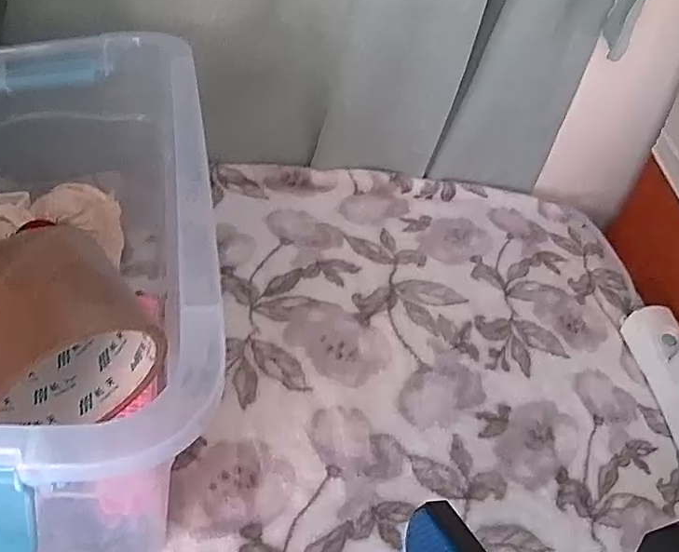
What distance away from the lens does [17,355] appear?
0.173m

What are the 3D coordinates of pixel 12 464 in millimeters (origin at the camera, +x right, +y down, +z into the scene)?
(-85, 50, 128)

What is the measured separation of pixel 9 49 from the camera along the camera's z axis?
0.316 meters

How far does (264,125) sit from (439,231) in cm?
17.7

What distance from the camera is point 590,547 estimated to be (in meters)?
0.315

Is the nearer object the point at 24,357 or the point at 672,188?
the point at 24,357

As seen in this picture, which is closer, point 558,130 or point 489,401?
point 489,401

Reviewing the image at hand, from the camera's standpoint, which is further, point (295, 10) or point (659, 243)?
point (659, 243)

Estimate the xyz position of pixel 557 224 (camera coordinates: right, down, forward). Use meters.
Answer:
(0.228, -0.057, 0.564)

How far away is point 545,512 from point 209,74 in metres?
0.395

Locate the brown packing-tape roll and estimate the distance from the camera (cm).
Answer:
(44, 333), 17.7 cm

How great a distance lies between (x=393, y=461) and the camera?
33.4cm

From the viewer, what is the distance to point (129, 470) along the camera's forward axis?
0.140 meters

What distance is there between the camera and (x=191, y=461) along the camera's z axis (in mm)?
306

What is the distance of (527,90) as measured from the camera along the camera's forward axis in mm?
479

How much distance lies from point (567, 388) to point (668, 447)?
0.341 ft

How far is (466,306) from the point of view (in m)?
0.445

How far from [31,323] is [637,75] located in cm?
56.4
